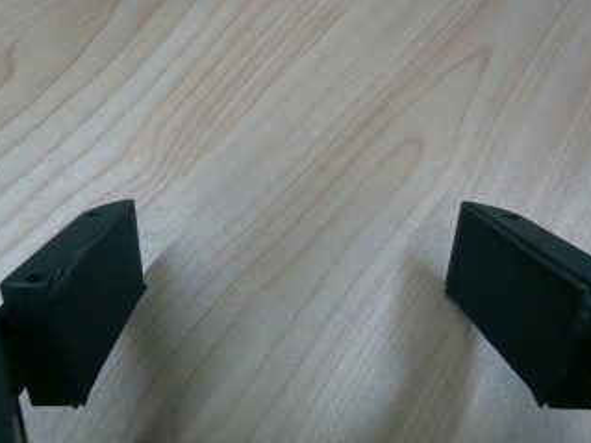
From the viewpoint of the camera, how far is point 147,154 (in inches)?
4.59

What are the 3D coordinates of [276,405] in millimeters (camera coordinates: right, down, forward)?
(-4, 41, 90)

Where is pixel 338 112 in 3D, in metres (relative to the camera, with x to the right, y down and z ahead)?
(0.013, -0.035, 0.128)

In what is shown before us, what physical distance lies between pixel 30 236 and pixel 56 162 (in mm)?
24

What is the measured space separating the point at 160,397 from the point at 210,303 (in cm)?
2.4

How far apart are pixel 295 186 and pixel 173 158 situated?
0.122 ft

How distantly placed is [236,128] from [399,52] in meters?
0.064

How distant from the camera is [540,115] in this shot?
0.133 meters

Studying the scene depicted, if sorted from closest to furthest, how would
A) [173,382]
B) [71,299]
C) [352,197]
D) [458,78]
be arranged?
[71,299], [173,382], [352,197], [458,78]

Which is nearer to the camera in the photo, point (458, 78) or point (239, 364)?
point (239, 364)

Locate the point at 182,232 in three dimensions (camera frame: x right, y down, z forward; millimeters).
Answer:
(-30, 3, 106)

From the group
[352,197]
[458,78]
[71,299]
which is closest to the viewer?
[71,299]

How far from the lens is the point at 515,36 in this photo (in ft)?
0.489

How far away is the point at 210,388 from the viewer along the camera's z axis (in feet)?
0.296

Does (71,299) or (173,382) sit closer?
(71,299)

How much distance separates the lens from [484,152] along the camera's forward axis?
4.91 inches

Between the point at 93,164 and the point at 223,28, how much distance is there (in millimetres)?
68

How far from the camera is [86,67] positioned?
0.130 meters

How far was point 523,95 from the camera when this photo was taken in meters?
0.136

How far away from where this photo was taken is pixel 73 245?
2.55 inches

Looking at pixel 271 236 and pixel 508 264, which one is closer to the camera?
pixel 508 264

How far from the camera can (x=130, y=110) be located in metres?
0.123

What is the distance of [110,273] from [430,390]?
0.074m
